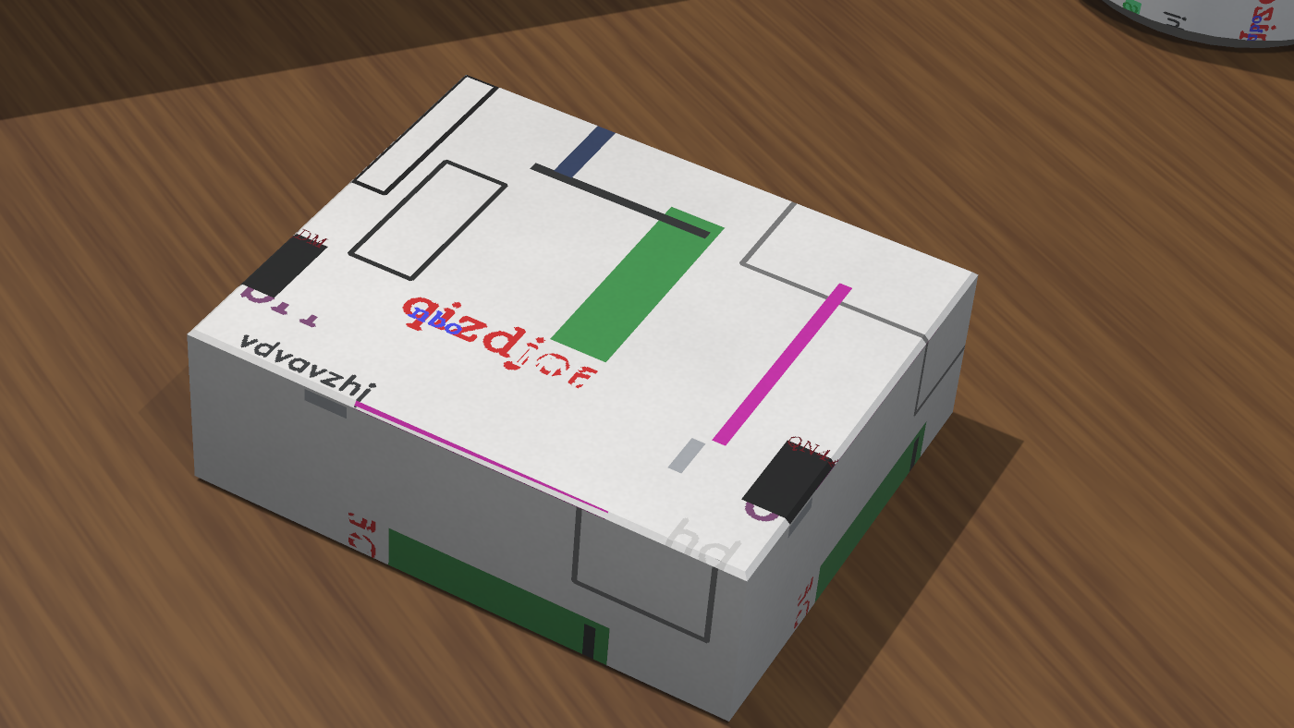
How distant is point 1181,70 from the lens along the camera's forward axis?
1.767 ft

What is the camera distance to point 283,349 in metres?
0.418

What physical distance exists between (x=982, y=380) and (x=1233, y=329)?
47 mm

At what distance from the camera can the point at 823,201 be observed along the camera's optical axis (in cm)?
50.2

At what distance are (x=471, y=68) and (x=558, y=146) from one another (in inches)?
2.79

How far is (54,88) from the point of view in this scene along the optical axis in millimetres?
512

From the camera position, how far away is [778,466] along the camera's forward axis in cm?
40.6

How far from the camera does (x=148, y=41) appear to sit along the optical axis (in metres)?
0.524

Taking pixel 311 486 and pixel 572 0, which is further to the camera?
pixel 572 0

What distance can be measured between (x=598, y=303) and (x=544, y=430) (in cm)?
2.9

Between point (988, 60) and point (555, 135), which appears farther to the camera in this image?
point (988, 60)

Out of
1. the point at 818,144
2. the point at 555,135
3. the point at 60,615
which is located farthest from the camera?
the point at 818,144

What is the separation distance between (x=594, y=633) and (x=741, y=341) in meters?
0.049

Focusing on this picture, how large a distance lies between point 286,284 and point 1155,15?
193mm

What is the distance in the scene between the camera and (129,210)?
48.7 centimetres

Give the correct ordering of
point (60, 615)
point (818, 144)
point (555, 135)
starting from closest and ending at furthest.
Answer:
point (60, 615), point (555, 135), point (818, 144)

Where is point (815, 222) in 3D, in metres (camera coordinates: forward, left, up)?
(0.448, -0.026, 0.022)

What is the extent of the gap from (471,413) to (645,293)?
0.124 ft

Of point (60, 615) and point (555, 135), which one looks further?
point (555, 135)

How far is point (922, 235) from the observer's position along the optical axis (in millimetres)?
497

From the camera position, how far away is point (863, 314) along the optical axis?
1.419 ft

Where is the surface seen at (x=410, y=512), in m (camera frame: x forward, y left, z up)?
(0.418, 0.034, -0.022)

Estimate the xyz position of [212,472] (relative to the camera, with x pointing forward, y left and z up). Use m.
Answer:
(0.437, 0.066, -0.017)
